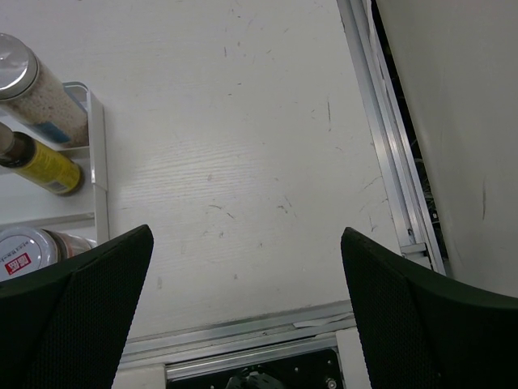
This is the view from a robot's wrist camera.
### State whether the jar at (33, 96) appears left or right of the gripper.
left

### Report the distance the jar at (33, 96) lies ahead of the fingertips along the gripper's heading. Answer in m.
0.167

